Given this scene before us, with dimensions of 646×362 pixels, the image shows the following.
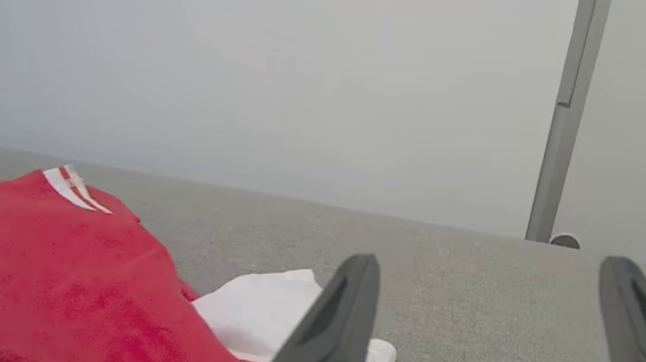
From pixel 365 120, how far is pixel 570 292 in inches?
14.41

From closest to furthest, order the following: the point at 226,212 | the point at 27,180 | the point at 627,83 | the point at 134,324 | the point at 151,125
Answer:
the point at 134,324 < the point at 27,180 < the point at 226,212 < the point at 627,83 < the point at 151,125

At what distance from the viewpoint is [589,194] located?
27.07 inches

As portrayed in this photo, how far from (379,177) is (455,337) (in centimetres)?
39.3

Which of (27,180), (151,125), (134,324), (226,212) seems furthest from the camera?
(151,125)

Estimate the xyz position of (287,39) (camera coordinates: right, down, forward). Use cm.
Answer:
(-3.7, -16.5, 69.9)

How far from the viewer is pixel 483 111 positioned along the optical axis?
654 millimetres

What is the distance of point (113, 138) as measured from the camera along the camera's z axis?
816 millimetres

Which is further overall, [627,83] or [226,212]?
[627,83]

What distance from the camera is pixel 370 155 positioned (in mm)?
718

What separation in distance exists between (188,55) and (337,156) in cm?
20.7

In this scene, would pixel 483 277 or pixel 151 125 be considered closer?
pixel 483 277

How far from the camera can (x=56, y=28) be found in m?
0.78

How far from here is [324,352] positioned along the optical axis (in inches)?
3.31

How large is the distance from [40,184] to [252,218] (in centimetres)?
14.7

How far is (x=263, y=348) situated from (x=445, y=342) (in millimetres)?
115

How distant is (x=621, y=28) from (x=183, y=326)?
579 mm

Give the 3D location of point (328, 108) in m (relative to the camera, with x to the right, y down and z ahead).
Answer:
(0.009, -0.089, 0.713)

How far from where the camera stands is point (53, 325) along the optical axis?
304mm

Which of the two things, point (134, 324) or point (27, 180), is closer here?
point (134, 324)

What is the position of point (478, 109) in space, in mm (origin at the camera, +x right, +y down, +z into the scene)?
(183, -89, 655)

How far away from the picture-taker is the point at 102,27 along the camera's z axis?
763 millimetres

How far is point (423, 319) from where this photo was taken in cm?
36.4
